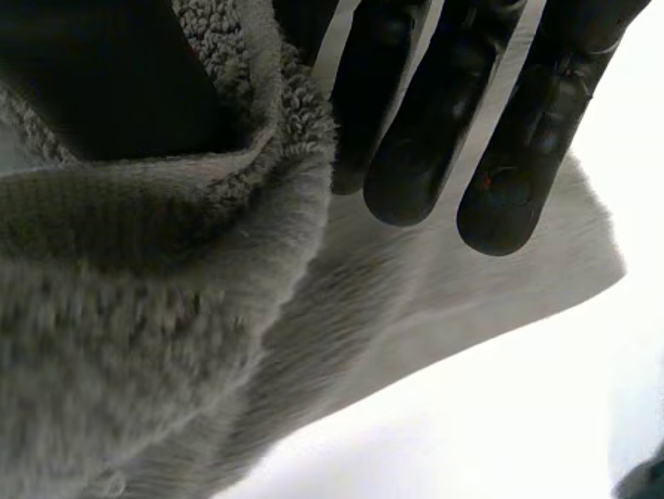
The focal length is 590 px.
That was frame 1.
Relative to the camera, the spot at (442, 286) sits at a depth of 23.2 centimeters.
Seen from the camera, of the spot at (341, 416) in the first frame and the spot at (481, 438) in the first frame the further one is the spot at (481, 438) in the first frame.
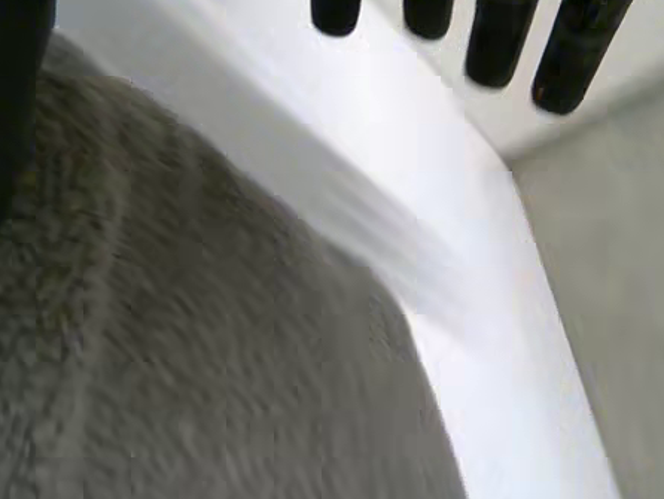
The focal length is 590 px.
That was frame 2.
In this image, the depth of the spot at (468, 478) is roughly 36.8 centimeters.
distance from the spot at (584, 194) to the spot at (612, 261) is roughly 11.5 centimeters
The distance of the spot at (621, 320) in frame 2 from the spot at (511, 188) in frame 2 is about 23.8 centimeters.
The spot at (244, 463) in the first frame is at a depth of 17.6 centimeters.
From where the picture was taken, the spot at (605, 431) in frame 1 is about 27.6 centimeters away.
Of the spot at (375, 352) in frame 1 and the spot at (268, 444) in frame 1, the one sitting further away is the spot at (375, 352) in frame 1.
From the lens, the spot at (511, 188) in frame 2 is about 84.4 centimeters away.
